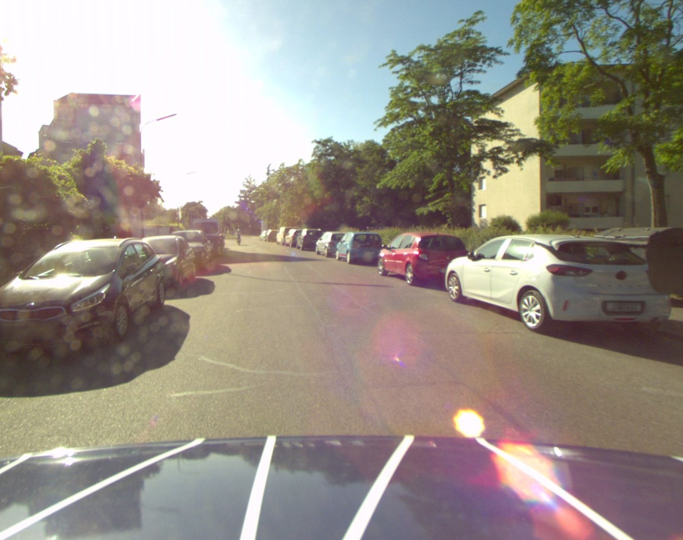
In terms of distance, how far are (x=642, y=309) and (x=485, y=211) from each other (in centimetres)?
3850

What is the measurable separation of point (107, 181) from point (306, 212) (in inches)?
1257

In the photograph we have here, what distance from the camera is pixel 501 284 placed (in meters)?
7.44

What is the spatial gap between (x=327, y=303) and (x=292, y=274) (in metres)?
5.61

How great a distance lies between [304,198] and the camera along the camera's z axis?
160ft

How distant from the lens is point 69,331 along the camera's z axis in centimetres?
458

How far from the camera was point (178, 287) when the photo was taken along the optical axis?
10.5 meters

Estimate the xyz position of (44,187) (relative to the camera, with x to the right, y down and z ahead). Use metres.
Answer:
(-11.69, -3.18, 13.99)

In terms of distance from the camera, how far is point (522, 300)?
700 cm

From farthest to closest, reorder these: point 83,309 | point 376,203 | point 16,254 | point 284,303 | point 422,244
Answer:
point 376,203, point 16,254, point 422,244, point 284,303, point 83,309

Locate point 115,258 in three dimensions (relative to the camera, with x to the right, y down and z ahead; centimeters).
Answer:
(-378, -18, 625)

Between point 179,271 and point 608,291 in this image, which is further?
point 179,271

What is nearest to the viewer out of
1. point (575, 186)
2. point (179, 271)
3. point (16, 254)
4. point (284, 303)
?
point (284, 303)

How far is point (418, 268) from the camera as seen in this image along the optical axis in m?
11.2

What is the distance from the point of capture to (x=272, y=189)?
74162mm

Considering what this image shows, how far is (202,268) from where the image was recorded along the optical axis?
15430 millimetres

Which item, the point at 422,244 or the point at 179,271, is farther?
the point at 422,244

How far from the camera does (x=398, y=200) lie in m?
51.4

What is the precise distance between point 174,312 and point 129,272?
197cm

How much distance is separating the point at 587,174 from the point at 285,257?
2630 centimetres

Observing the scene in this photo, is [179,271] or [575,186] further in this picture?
[575,186]

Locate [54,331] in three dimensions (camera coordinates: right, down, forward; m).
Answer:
(-3.48, 0.76, 4.48)

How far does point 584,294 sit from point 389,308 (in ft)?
11.8
